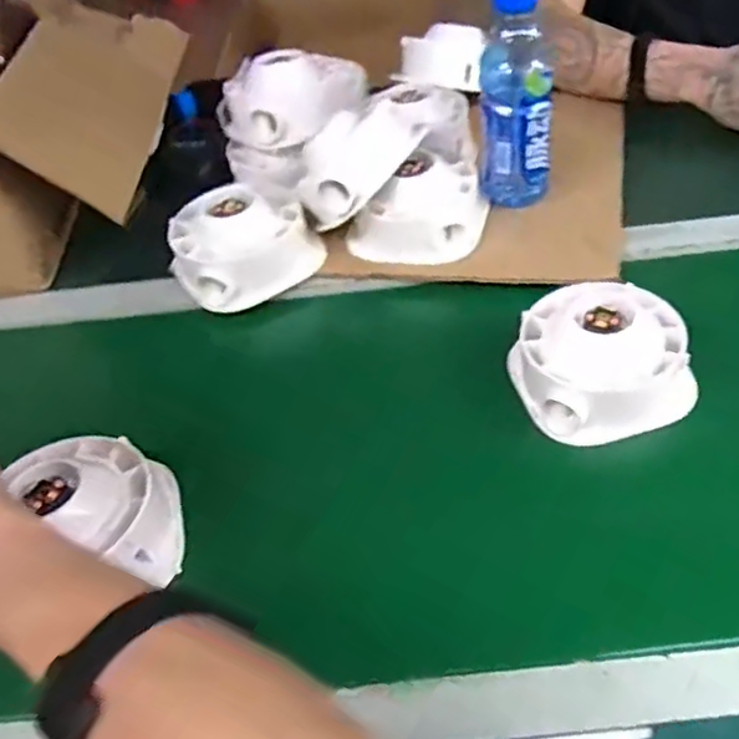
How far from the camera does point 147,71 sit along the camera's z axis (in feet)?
3.268

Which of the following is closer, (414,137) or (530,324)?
(530,324)

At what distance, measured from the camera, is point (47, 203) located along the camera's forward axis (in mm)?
795

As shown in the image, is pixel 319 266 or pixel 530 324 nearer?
pixel 530 324

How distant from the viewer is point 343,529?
82.5cm

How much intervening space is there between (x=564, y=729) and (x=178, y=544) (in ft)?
0.995

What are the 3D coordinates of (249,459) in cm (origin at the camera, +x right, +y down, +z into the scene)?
(-12.3, 9.4, 79.6)

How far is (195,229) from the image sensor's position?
732mm

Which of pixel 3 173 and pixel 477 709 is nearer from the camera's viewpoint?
pixel 477 709

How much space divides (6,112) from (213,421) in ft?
1.156

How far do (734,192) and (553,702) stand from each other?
0.727 m

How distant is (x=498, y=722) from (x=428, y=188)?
48.7cm

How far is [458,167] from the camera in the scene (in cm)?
76.2

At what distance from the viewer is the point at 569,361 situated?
565mm

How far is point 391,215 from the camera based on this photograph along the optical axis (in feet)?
2.409

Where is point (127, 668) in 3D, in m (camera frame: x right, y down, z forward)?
(-0.083, 0.103, 0.267)

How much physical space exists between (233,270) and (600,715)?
1.648 ft

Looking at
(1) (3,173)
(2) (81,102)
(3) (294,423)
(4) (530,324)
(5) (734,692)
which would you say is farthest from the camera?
(2) (81,102)

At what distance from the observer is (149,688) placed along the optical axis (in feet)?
0.857

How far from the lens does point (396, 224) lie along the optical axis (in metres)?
0.734

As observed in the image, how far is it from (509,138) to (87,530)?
50.7 centimetres

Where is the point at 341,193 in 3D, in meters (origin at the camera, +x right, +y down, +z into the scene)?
(-0.024, -0.161, 0.706)

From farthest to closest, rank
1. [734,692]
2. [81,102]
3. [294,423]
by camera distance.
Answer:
1. [81,102]
2. [294,423]
3. [734,692]
